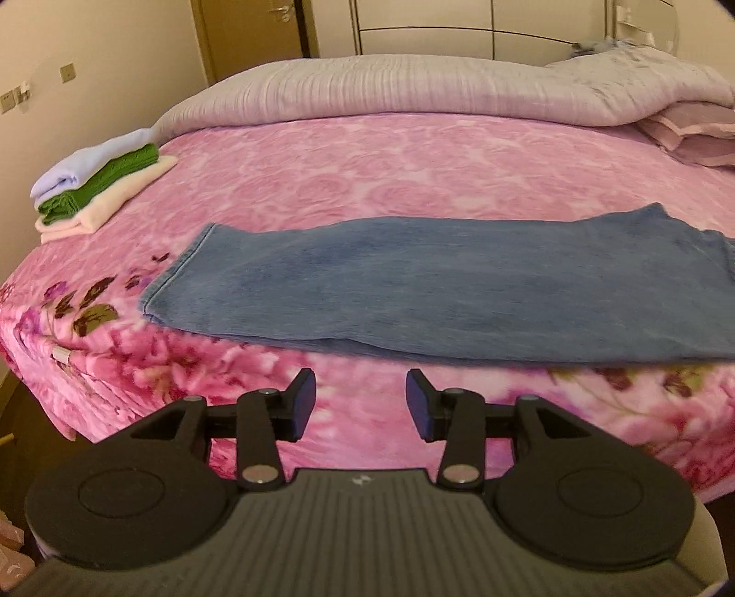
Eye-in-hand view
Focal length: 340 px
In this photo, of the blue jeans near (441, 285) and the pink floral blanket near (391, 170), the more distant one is the pink floral blanket.
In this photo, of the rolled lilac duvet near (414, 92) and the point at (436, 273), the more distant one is the rolled lilac duvet near (414, 92).
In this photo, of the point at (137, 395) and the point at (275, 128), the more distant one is the point at (275, 128).
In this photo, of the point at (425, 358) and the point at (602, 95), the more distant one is the point at (602, 95).
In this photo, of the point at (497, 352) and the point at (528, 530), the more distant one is the point at (497, 352).
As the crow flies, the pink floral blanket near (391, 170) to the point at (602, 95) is 27.7in.
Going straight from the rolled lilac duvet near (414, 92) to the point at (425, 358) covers 29.2in.
